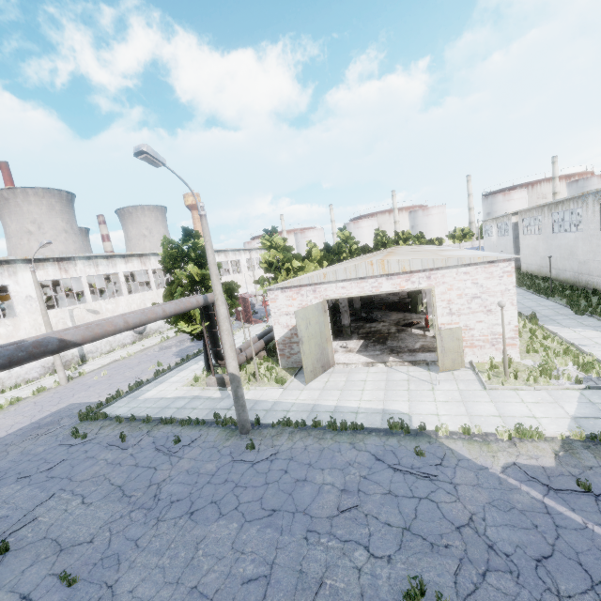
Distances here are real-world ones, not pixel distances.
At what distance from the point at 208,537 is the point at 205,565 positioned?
0.73 metres

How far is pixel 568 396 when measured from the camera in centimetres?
1098

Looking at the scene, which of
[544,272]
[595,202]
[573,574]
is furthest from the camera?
[544,272]

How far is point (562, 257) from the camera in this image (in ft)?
96.4

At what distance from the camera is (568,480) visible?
7523 millimetres

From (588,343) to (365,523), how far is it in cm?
1559

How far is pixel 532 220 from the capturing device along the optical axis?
3859 cm

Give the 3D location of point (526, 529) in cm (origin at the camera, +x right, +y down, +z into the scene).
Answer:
(488, 494, 649)

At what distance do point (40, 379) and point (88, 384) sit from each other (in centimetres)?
660

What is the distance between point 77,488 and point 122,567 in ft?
15.1

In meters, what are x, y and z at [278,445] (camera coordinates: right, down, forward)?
(-0.79, 5.22, 10.82)

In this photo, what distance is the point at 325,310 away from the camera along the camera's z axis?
55.2ft

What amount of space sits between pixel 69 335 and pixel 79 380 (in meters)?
17.5

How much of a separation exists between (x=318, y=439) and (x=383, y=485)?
120 inches

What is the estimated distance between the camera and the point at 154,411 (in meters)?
15.3

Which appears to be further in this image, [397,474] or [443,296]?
[443,296]

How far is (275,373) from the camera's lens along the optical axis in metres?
17.6

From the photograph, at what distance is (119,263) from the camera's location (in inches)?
1291

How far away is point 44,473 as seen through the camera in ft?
37.3

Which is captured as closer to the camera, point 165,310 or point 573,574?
point 573,574

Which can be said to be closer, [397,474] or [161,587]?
[161,587]

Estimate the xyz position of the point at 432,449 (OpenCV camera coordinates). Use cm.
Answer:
(407, 459, 927)

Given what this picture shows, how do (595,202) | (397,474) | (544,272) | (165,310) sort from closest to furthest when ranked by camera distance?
(397,474)
(165,310)
(595,202)
(544,272)
